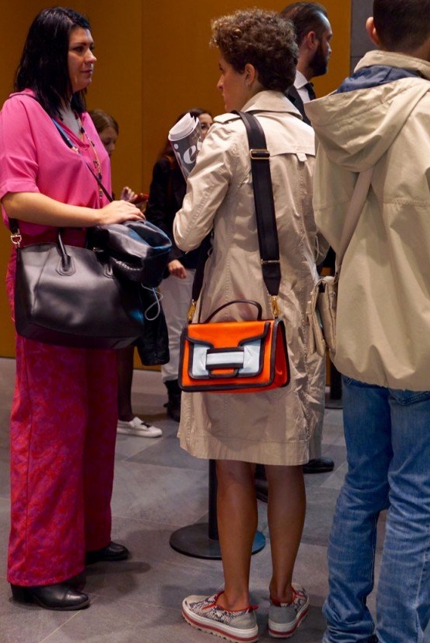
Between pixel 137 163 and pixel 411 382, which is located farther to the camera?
pixel 137 163

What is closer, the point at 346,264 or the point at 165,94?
the point at 346,264

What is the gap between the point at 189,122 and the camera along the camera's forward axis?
2671 mm

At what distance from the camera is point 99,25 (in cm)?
618

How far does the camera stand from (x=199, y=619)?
2693 mm

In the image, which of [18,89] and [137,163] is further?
[137,163]

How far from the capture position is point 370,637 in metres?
2.43

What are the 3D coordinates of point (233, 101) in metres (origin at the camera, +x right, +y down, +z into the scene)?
(0.05, -0.63, 2.59)

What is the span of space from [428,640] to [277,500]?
0.60 m

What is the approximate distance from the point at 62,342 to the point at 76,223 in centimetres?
35

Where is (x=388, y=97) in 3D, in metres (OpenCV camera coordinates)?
(0.39, -0.50, 2.04)

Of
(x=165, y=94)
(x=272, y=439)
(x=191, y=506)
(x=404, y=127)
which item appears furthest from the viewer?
(x=165, y=94)

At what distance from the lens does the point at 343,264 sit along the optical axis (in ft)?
7.18

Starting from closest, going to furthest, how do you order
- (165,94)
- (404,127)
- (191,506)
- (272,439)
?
(404,127) < (272,439) < (191,506) < (165,94)

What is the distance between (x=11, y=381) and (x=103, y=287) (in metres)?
3.57

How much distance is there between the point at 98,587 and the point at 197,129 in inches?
59.3

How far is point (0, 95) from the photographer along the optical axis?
651 centimetres

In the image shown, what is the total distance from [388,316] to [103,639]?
4.23 ft

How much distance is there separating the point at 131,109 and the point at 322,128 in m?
4.26

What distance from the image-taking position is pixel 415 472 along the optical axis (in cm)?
211

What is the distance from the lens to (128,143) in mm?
6179

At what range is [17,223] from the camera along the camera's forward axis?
2690mm

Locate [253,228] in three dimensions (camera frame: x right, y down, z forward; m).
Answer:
(0.11, -0.25, 2.48)
